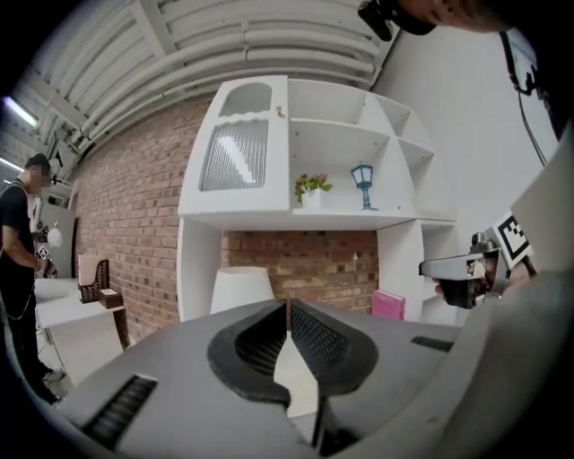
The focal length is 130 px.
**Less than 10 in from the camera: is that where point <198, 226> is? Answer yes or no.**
no

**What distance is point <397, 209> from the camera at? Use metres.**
around 0.403 m

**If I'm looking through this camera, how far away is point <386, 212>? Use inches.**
around 13.1 in

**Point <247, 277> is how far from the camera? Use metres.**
around 0.327 m

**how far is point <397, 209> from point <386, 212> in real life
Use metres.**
around 0.135 m

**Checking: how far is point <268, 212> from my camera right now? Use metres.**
around 0.314 m

